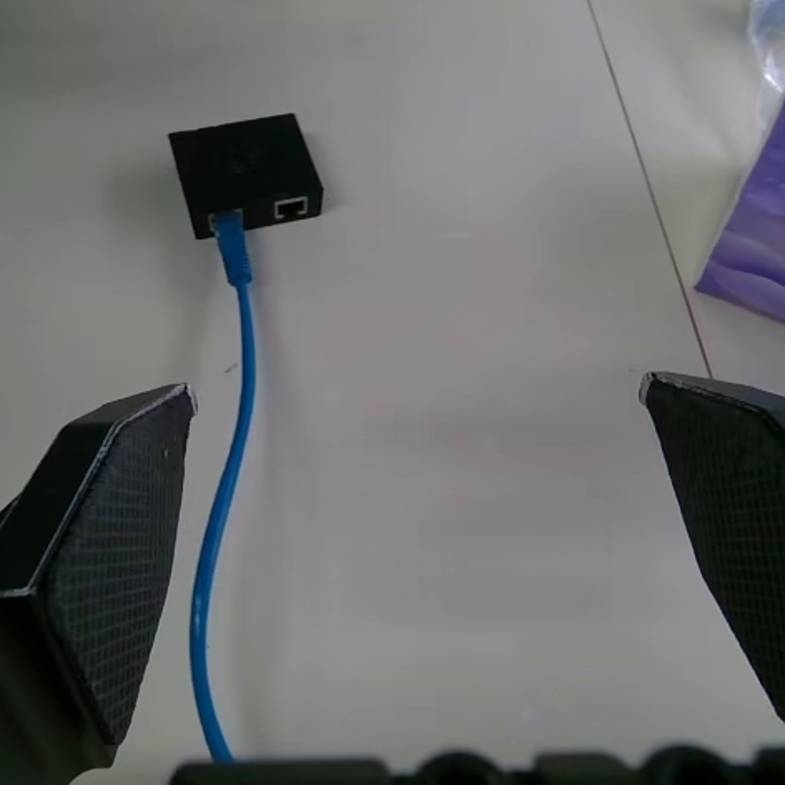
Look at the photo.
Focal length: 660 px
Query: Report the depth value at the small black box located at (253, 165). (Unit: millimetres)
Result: Estimated at 280 mm.
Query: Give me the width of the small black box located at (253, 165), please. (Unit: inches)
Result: Around 2.2 in, I'd say.
